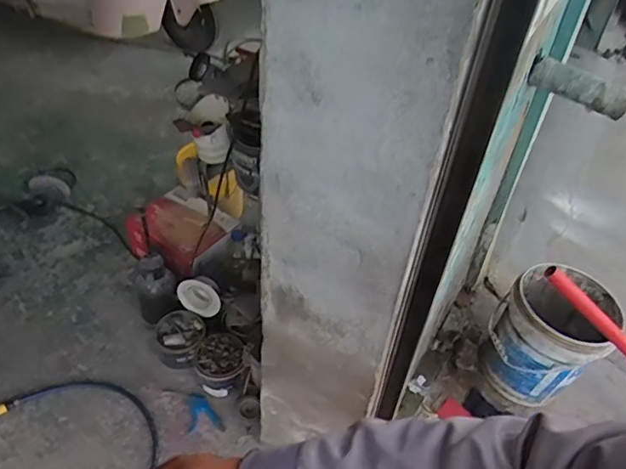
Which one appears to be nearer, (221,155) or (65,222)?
(221,155)

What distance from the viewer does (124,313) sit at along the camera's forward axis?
175.0 centimetres

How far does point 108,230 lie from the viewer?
2038 millimetres

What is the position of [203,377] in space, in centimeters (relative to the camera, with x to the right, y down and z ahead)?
(-31.4, 41.1, 153.0)

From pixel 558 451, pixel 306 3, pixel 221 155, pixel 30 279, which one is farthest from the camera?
pixel 30 279

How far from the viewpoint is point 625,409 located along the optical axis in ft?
5.43

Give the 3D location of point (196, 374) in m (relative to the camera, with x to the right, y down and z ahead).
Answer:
(-0.340, 0.406, 1.547)

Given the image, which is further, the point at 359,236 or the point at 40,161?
the point at 40,161

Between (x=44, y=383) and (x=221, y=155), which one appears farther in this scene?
(x=44, y=383)

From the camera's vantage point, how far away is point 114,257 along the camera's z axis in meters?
1.96

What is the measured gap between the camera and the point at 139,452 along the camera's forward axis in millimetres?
1421

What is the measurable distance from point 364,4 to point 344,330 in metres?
0.56

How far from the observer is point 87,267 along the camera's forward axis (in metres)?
1.92

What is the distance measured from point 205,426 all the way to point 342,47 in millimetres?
1181

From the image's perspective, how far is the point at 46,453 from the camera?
1.42 m

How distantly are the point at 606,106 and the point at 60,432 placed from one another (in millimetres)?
1574

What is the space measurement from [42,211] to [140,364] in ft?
2.76

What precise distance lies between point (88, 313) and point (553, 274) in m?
1.40

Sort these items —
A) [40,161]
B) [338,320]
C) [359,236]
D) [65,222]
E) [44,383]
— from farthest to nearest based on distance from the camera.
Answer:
[40,161] > [65,222] > [44,383] > [338,320] > [359,236]

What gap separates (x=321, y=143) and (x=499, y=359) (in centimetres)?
113.7

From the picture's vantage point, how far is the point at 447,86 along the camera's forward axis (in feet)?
2.00

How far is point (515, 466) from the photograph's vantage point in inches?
14.38

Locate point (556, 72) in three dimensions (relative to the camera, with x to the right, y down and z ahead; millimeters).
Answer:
(540, -359, 1196)
